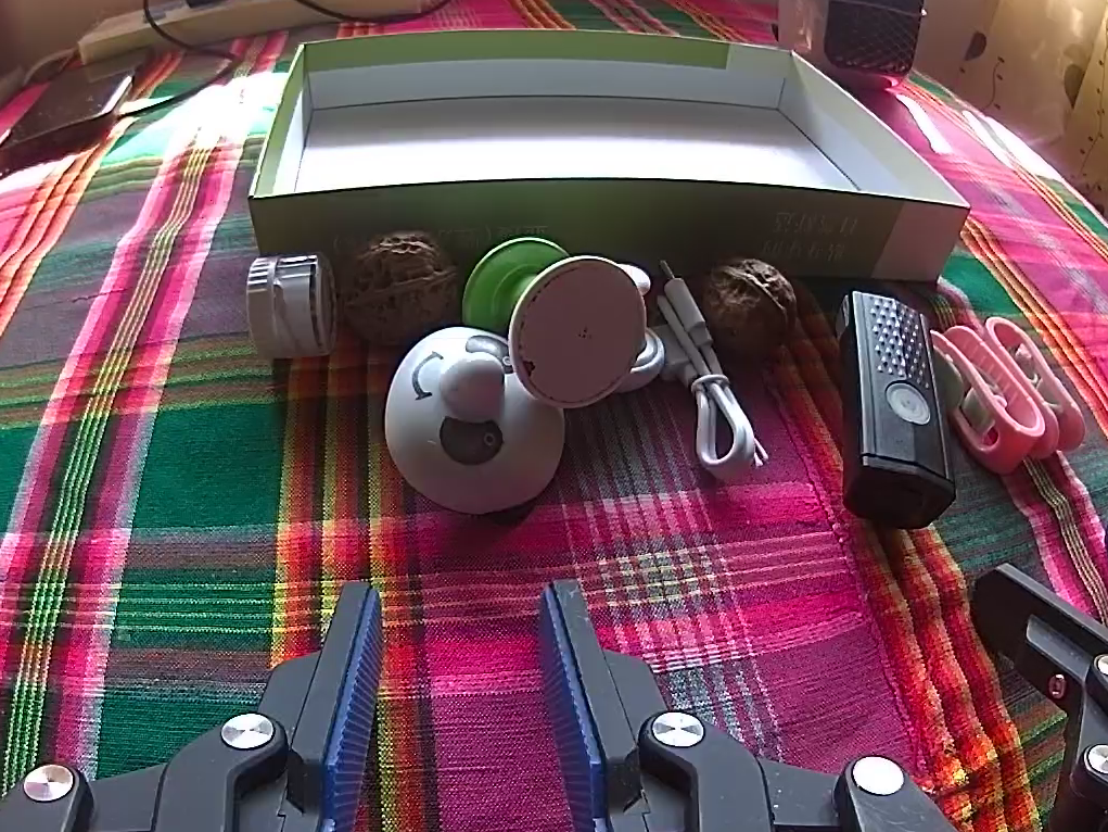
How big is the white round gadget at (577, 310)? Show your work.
Physical span ~ 3.3 cm
Edge pixels: (577, 256), (577, 406)
Span in pixels = 406 - 256 = 150 px
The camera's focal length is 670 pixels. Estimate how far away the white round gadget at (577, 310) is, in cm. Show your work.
Distance from the camera = focal length * physical span / span in pixels = 670 * 3.3 / 150 = 14.7 cm
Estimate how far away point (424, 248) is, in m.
0.161
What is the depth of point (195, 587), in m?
0.133
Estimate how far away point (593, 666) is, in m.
0.090
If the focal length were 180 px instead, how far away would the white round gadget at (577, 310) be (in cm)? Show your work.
Distance from the camera = focal length * physical span / span in pixels = 180 * 3.3 / 150 = 4.0 cm
